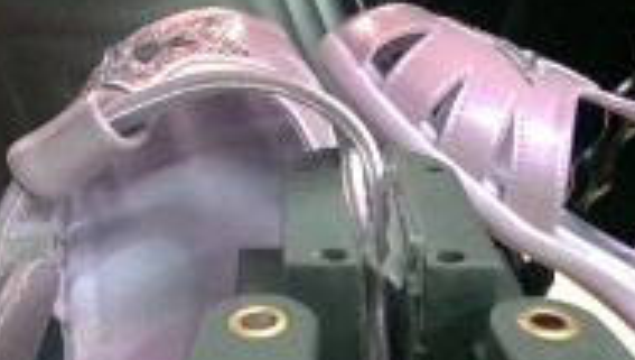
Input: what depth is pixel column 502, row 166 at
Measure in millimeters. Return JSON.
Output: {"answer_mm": 191}
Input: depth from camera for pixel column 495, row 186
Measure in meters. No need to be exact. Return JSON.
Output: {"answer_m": 0.19}
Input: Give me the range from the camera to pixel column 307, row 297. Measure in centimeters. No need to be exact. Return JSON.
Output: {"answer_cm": 8}
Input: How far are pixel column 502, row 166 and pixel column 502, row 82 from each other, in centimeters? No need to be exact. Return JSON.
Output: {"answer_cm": 2}
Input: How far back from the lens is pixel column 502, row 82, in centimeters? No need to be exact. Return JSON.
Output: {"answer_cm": 19}
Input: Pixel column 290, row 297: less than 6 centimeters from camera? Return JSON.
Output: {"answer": false}
